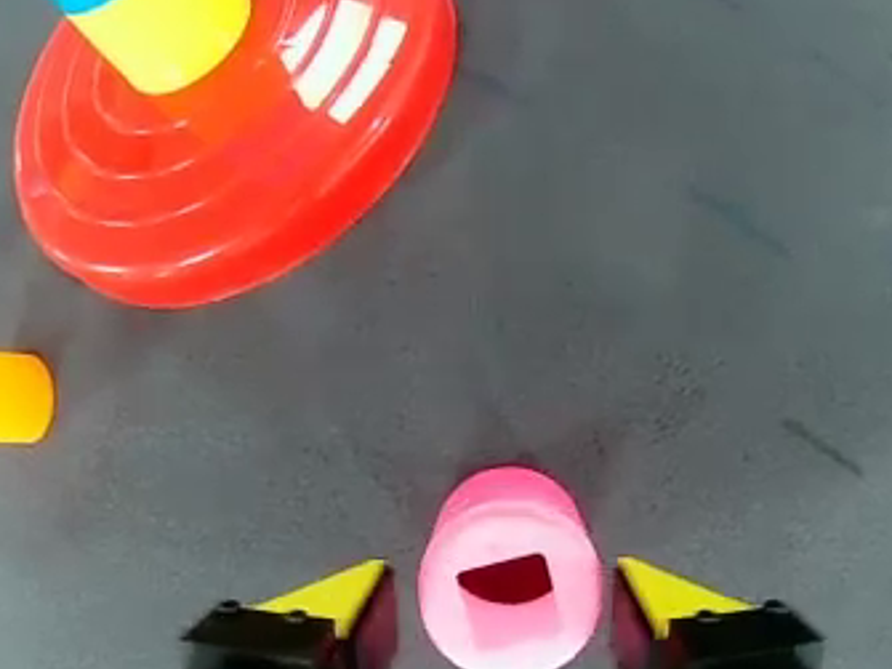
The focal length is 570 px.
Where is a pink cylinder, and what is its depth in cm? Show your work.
Position in the image: (509, 577)
Edge pixels: (419, 574), (603, 574)
Apparent span = 603 - 419 = 184 px
Physical span: about 3.3 cm
Depth = focal length * physical span / apparent span = 570 * 3.3 / 184 = 10.2 cm
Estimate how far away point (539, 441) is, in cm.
15.4
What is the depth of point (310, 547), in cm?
15.0
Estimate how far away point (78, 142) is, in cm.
13.2
